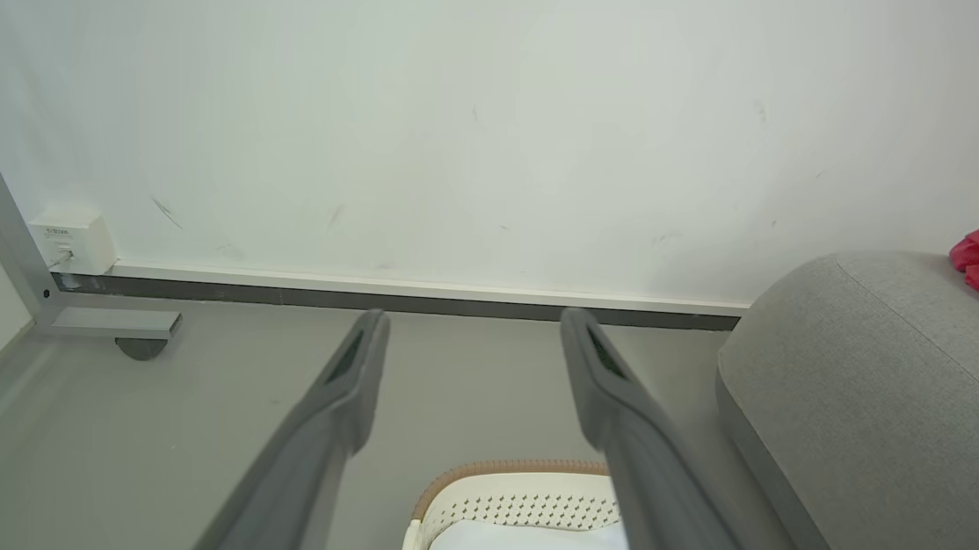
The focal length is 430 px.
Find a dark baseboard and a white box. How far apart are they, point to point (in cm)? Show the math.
Dark baseboard: pixel (118, 285), depth ≈ 73.8 cm
White box: pixel (67, 228), depth ≈ 63.7 cm
Difference across the image ≈ 8.7 cm
Depth difference = 73.8 − 63.7 = 10.1 cm
Straight-line distance = √(difference across the image² + depth difference²) = √(8.7² + 10.1²) = 13.3 cm
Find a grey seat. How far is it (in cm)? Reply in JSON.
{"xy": [872, 382], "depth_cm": 43.0}
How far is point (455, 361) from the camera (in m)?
0.751
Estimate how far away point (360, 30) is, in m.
0.548
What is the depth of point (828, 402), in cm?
47.0
